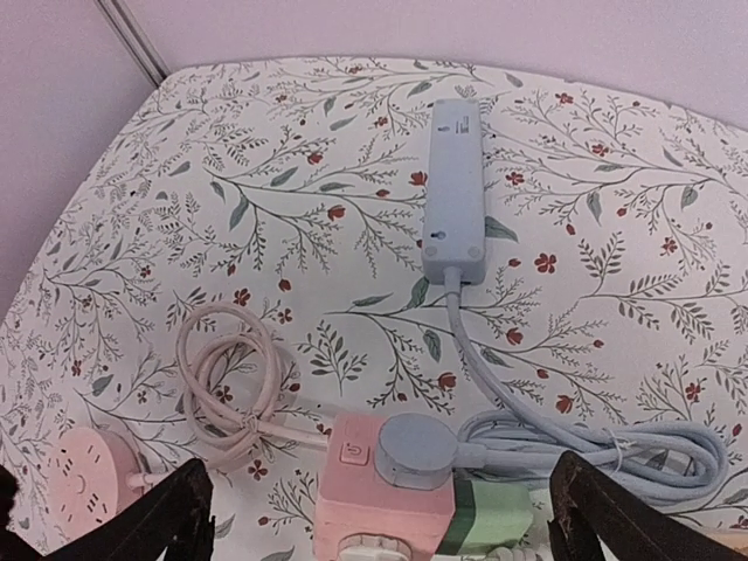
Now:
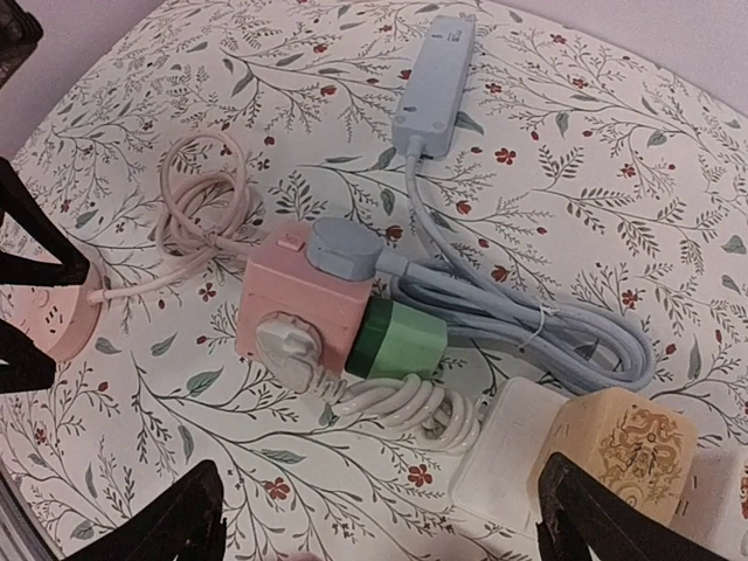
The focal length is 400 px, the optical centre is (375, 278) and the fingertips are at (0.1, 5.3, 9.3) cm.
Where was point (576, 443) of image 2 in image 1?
out of view
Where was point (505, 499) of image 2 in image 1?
out of view
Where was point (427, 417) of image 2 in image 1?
out of view
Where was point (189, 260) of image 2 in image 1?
[232, 443]
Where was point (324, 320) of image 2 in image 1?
[411, 534]
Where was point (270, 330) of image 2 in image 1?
[356, 552]
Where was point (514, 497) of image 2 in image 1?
out of view
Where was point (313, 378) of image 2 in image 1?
out of view
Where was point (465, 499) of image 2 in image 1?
out of view
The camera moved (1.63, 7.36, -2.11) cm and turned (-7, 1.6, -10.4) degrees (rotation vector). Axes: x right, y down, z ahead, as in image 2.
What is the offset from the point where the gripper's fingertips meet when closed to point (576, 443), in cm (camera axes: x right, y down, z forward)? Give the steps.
In image 1: out of view, so can't triangulate
Estimated depth ≈ 14.3 cm
Right of the camera ≈ 8.4 cm
Down from the camera ≈ 6.9 cm
Offset = (right, down, depth) - fingertips = (8.4, 6.9, 14.3) - (0.1, 5.3, 9.3) = (8.3, 1.6, 5.0) cm
Would closing now pinch that exact spot? no
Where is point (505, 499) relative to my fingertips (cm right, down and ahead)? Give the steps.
In image 1: out of view, so can't triangulate
Estimated depth ≈ 17.7 cm
Right of the camera ≈ 6.7 cm
Down from the camera ≈ 11.4 cm
Offset = (right, down, depth) - fingertips = (6.7, 11.4, 17.7) - (0.1, 5.3, 9.3) = (6.6, 6.1, 8.4) cm
Would closing now pinch that exact spot? no
